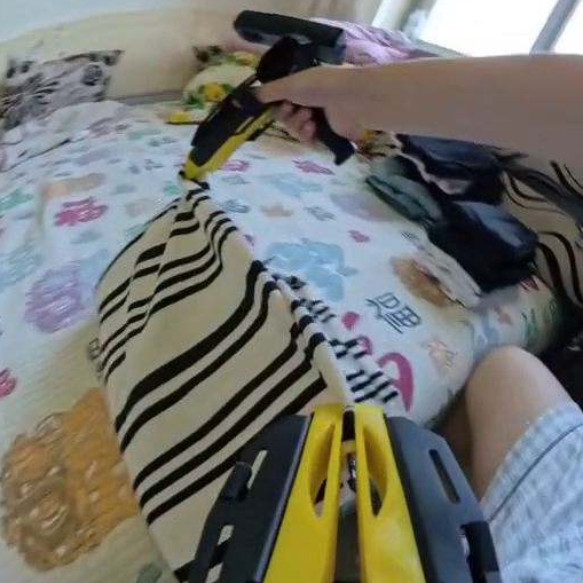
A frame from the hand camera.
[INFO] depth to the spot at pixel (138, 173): 0.79 m
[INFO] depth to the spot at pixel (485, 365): 0.44 m
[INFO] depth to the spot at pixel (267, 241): 0.59 m
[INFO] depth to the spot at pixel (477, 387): 0.42 m
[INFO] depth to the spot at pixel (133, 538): 0.22 m
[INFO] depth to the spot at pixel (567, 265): 0.70 m
